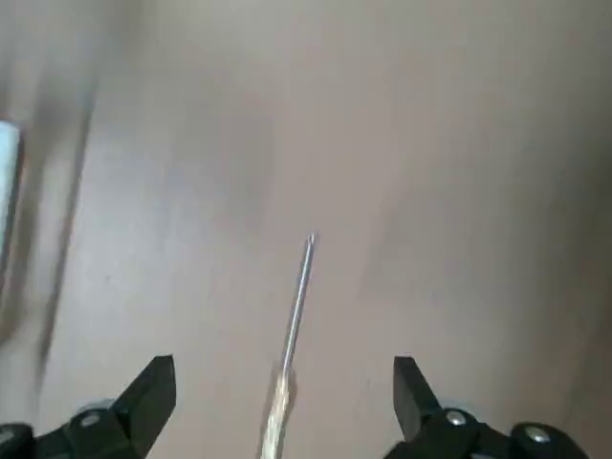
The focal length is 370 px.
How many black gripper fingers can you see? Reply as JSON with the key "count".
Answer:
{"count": 2}
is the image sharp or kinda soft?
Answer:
Soft and a bit blurry
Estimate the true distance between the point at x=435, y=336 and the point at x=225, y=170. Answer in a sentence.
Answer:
From the point at x=435, y=336 to the point at x=225, y=170 it is 0.191 m.
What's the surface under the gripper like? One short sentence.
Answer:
It's a plain, smooth, beige-grey surface.
